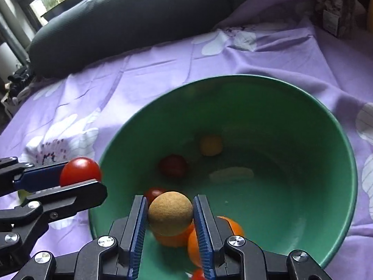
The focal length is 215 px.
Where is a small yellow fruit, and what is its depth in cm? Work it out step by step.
Pixel: (210, 144)
Endpoints: (199, 145), (222, 145)
Size in pixels = 222 − 199 = 23 px
True size ≈ 2.6 cm
Depth = focal length × true size / size in pixels = 215 × 2.6 / 23 = 24.3 cm
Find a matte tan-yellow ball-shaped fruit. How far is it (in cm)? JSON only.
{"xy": [170, 213], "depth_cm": 10.9}
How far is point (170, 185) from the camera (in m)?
0.23
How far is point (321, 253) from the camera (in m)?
0.09
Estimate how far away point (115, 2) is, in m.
0.50
